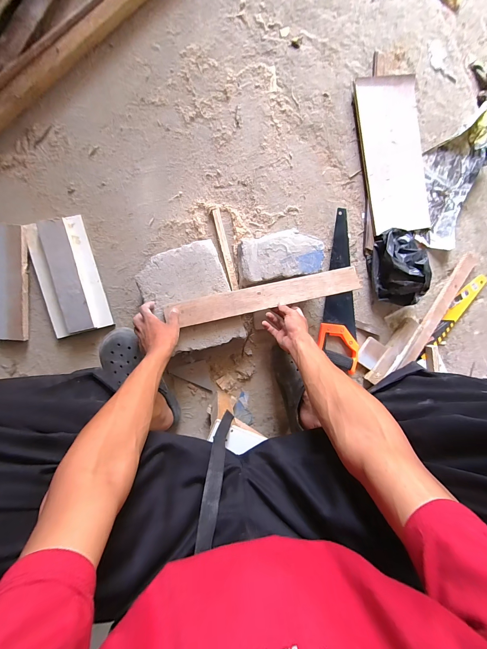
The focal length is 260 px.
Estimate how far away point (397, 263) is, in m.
0.656
